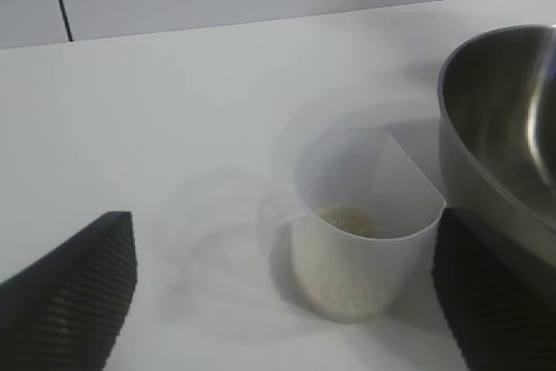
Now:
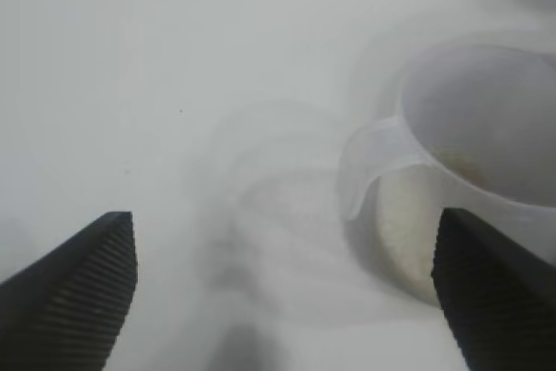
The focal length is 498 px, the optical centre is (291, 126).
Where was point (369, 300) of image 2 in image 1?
[286, 321]
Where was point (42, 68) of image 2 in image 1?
[19, 151]
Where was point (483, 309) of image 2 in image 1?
on the gripper
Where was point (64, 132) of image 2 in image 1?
[40, 204]
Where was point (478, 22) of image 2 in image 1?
[377, 98]
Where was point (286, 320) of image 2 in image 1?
[222, 341]
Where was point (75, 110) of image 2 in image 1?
[49, 185]
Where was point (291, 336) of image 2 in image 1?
[227, 352]
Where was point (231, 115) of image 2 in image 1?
[179, 183]
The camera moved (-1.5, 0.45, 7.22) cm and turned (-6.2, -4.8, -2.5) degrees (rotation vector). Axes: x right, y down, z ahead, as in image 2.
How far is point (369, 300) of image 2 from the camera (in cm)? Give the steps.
Match in image 1: (286, 321)
Lens distortion: small
Corrected for the turn = (286, 321) rotated by (6.2, 4.8, 2.5) degrees = (320, 262)
Disparity in x = 320 − 369 = -49 px
Pixels from centre = 320 − 291 = 29 px
Depth = (focal length × move right − pixels from centre × move ahead) ÷ disparity = (498 × (-1.5) − 29 × 7.22) ÷ (-49) = (-747 − 209.38) ÷ (-49) = -956.38 ÷ (-49) = 19.5 cm
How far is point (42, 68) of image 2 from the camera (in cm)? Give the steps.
Match in image 1: (19, 151)
Lens distortion: small
Corrected for the turn = (19, 151) rotated by (6.2, 4.8, 2.5) degrees = (71, 87)
Disparity in x = 71 − 42 = 29 px
Pixels from centre = 71 − 291 = -220 px
Depth = (focal length × move right − pixels from centre × move ahead) ÷ disparity = (498 × (-1.5) − (-220) × 7.22) ÷ 29 = (-747 − (-1588.4)) ÷ 29 = 841.4 ÷ 29 = 29.0 cm
